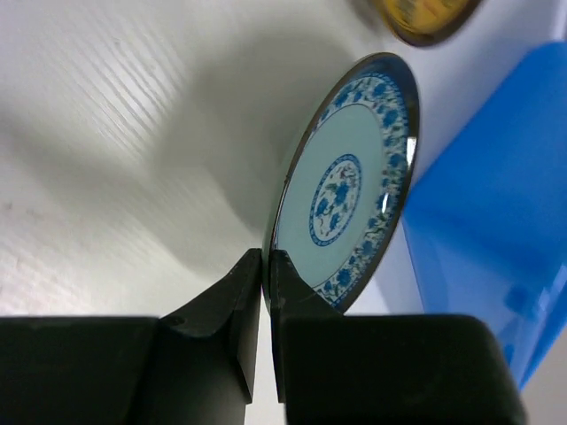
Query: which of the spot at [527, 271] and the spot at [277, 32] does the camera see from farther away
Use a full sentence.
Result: Between the spot at [527, 271] and the spot at [277, 32], the greater distance from the camera belongs to the spot at [527, 271].
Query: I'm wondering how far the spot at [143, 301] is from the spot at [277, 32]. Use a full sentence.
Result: The segment joining the spot at [277, 32] and the spot at [143, 301] has a length of 14.8 cm.
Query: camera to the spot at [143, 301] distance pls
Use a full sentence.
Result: The spot at [143, 301] is at a depth of 17.5 cm.
